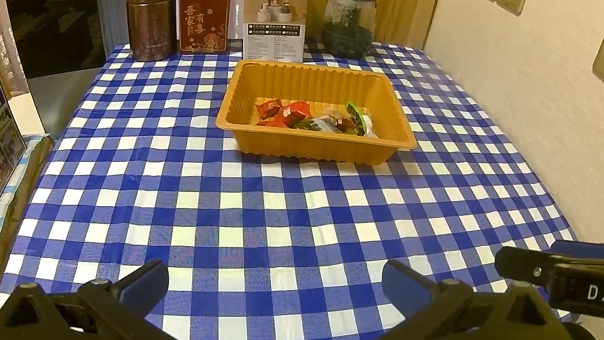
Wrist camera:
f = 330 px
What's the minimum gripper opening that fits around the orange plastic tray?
Best guess: 27.7 centimetres.

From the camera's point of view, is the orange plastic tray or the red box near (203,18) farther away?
The red box is further.

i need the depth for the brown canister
59.5 centimetres or so.

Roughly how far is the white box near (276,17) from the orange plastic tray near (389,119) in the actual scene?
approx 32.8 centimetres

